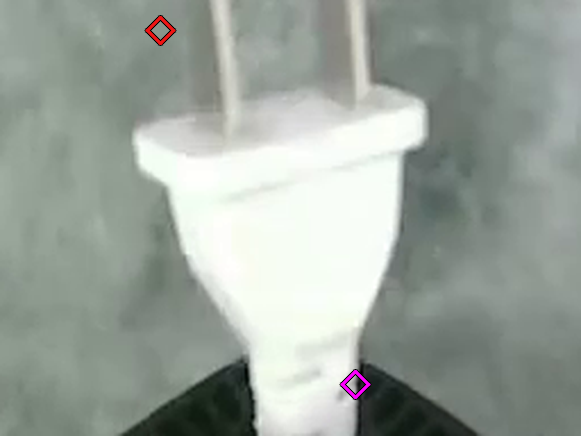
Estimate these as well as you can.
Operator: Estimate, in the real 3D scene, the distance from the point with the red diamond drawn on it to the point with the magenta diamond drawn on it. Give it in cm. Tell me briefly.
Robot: Best guess: 4.7 cm.
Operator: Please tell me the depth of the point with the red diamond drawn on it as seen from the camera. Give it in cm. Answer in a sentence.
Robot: The camera is 12.1 cm from the point with the red diamond drawn on it.
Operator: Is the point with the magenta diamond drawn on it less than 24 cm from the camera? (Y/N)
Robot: Y
